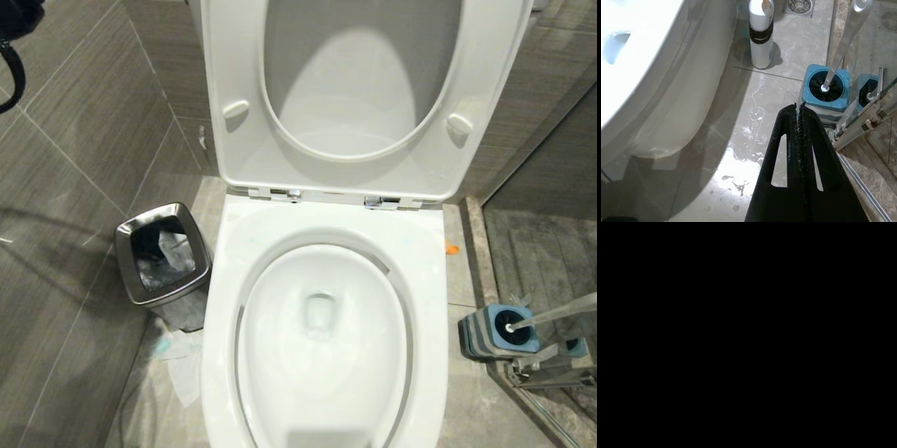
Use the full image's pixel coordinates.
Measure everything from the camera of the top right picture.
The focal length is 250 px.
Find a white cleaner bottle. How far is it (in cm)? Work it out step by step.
Position in the image: (760, 33)
Opposite edges: (749, 27), (773, 27)
Apparent size = 773 - 749 = 24 px
Actual size ≈ 6.0 cm
Distance from the camera = focal length * actual size / apparent size = 250 * 6.0 / 24 = 62.5 cm
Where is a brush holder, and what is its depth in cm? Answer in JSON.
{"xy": [827, 88], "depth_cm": 55.6}
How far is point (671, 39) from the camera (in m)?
0.336
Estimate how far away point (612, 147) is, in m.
0.335
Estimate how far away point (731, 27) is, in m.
0.762
